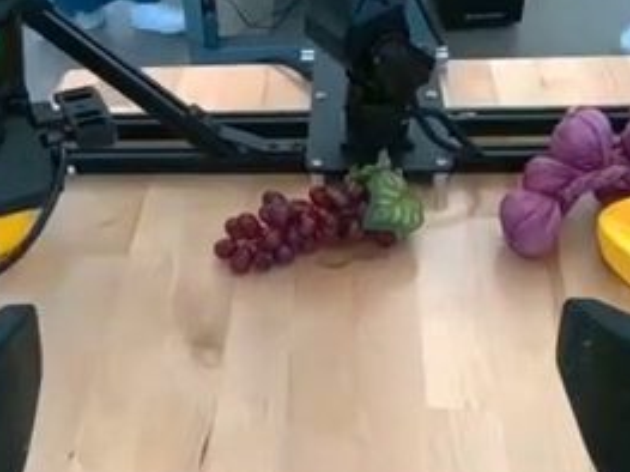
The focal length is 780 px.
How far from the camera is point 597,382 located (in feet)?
0.335

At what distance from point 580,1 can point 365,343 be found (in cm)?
246.3

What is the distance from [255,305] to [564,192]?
260 millimetres

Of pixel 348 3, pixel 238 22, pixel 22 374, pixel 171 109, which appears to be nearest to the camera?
pixel 22 374

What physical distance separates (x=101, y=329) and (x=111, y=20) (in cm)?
221.5

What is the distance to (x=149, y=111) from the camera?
684 mm

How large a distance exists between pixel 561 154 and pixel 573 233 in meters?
0.065

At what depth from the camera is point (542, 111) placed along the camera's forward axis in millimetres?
749

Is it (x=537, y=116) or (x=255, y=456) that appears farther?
(x=537, y=116)

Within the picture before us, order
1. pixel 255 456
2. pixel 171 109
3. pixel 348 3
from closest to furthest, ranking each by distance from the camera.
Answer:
pixel 255 456 < pixel 348 3 < pixel 171 109

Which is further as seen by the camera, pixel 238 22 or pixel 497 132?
pixel 238 22

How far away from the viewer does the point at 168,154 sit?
28.22 inches

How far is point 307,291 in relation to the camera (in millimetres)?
604

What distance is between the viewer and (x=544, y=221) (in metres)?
0.607

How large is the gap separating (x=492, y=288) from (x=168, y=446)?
267 millimetres

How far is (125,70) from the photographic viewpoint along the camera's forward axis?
2.159 feet

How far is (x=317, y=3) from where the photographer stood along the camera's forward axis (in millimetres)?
642

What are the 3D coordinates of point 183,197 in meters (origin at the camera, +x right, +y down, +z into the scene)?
(-0.120, -0.035, 0.689)

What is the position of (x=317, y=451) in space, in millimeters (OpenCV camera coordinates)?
(0, 138, 504)

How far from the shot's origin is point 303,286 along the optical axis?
60.8cm

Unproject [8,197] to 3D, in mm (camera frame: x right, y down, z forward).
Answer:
(-200, -25, 484)

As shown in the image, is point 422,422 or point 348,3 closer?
point 422,422

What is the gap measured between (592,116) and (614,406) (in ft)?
1.922
